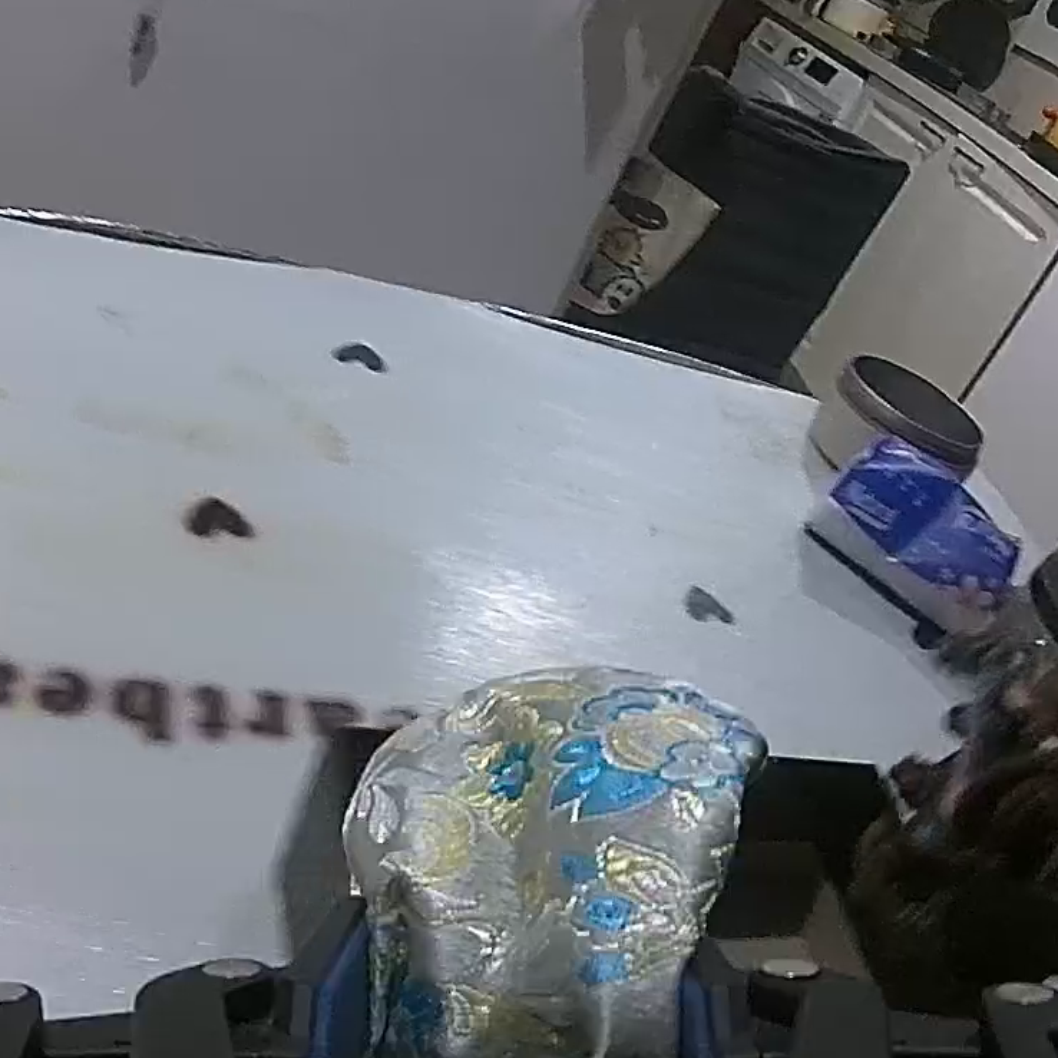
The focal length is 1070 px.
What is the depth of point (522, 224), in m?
1.235
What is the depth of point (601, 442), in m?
0.589
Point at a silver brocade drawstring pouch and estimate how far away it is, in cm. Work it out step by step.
Location: (542, 842)
Endpoints: (368, 910), (680, 972)
Apparent span = √((680 - 368)² + (972 - 910)²) = 318 px
Physical span ≈ 4.0 cm
Depth = focal length · physical span / apparent span = 1070 · 4.0 / 318 = 13.5 cm
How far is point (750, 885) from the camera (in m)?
0.378
